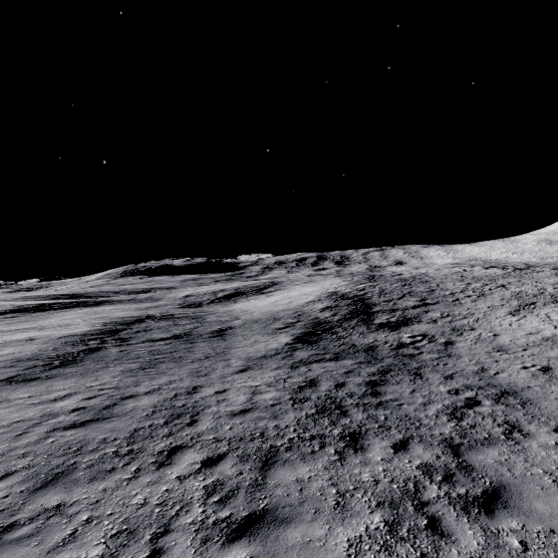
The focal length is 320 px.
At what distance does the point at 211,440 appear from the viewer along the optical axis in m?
7.37

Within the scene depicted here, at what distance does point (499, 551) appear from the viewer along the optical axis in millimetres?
4360

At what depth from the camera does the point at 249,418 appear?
8.57m

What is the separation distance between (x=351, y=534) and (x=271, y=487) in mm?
1593

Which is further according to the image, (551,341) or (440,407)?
(551,341)

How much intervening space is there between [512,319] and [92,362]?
950 inches

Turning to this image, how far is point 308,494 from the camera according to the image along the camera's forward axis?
18.1 feet

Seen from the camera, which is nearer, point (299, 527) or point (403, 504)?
point (299, 527)

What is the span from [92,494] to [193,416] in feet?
10.8

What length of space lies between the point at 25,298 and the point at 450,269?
247 feet

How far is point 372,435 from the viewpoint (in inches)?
299

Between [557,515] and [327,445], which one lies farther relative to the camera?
[327,445]

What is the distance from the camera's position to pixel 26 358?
15006 mm

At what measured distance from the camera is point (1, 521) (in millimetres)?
4981

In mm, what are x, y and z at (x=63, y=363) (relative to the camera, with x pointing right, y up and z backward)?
(-9692, -3830, -14191)

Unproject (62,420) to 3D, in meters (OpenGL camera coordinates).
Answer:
(-5.82, -3.84, -8.47)

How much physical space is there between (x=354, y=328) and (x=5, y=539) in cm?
1808

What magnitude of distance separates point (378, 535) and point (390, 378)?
7795mm

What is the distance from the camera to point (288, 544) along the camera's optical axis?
447 centimetres

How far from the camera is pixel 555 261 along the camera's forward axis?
52902mm

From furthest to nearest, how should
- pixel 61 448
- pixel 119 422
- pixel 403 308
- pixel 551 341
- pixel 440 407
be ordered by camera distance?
pixel 403 308
pixel 551 341
pixel 440 407
pixel 119 422
pixel 61 448

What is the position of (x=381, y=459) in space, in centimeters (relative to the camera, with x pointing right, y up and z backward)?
(212, -377, -658)

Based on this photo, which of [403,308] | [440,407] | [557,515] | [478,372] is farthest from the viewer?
[403,308]
